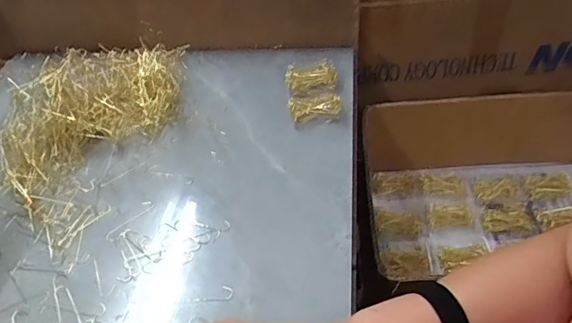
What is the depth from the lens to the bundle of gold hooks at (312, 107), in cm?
63.5
